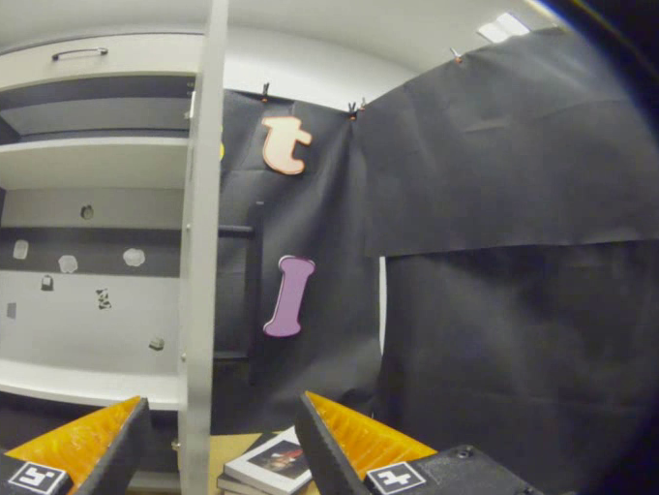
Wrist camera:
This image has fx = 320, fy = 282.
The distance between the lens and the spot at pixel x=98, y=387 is 32.9 cm.
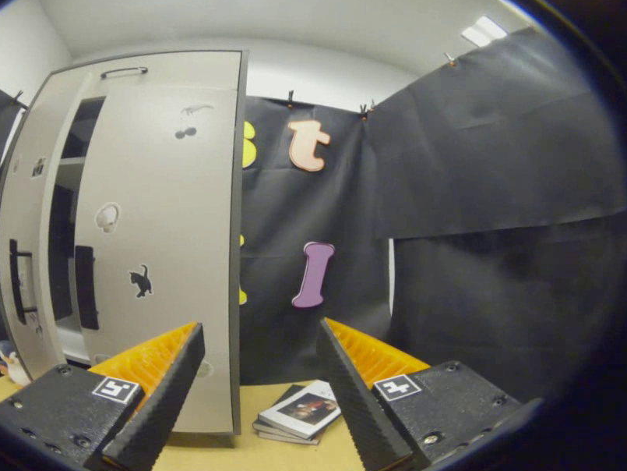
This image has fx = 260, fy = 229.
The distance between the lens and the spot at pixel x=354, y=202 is 112.6 cm.
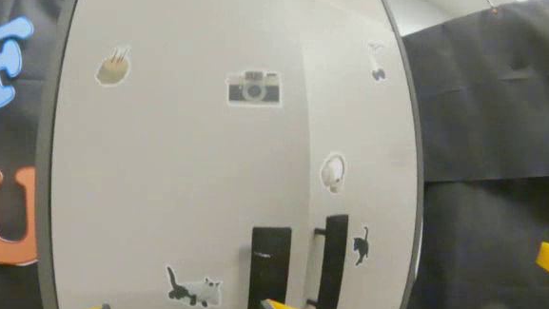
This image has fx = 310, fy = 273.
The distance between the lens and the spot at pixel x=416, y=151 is 44.8 cm.
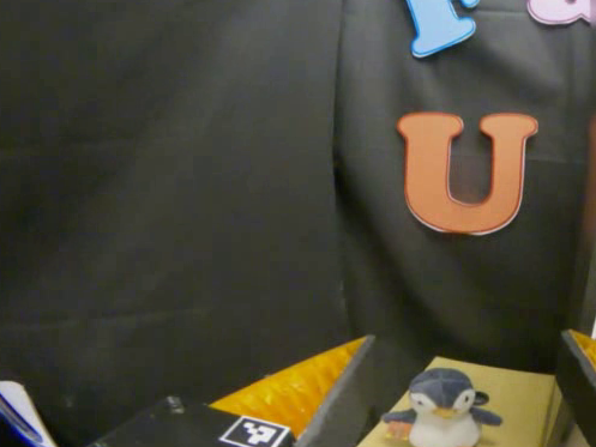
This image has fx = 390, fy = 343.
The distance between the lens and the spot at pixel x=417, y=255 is 91.9 cm.
